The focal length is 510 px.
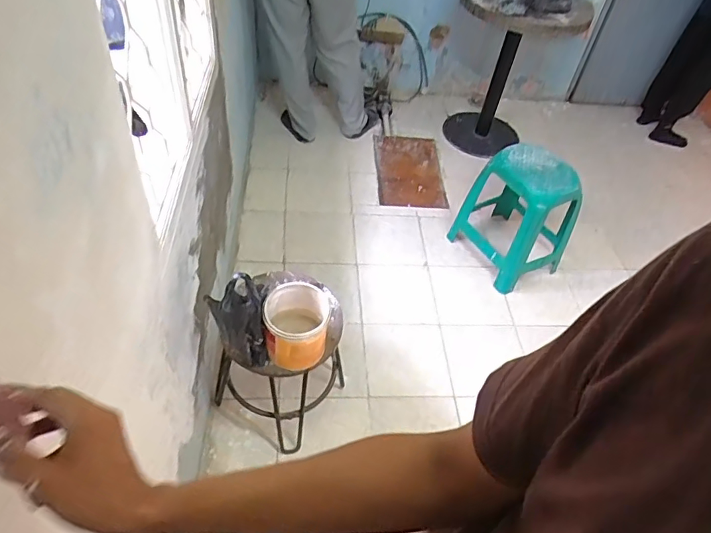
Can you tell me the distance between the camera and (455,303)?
6.601 ft

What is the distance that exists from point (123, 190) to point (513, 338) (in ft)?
4.971

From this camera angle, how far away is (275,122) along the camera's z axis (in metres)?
2.641

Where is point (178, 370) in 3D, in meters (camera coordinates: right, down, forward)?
(-0.419, 0.248, 1.211)

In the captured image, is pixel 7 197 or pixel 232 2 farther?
pixel 232 2

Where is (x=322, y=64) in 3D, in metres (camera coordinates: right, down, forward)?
(-0.153, -0.944, 2.385)

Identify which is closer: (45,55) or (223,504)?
(223,504)

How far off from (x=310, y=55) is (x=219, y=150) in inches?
35.27

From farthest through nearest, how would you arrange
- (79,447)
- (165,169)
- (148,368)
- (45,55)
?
(165,169) → (148,368) → (45,55) → (79,447)

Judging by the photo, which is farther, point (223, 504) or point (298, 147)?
point (298, 147)

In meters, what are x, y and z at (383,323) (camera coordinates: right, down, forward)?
(0.105, 0.217, 1.956)

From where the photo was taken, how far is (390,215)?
2320 millimetres

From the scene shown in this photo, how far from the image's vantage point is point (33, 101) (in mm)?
563

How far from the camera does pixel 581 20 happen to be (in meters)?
2.488

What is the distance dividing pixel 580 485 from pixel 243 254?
1859mm

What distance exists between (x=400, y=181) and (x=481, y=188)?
635 millimetres

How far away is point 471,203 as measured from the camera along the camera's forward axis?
2.038m

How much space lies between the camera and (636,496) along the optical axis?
223 millimetres

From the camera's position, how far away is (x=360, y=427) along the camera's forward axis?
5.324 feet

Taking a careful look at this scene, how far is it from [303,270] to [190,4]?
103.9 cm

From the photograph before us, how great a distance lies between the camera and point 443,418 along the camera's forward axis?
1.628m

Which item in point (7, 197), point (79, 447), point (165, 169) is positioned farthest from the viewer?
point (165, 169)

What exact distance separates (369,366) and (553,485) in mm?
1514
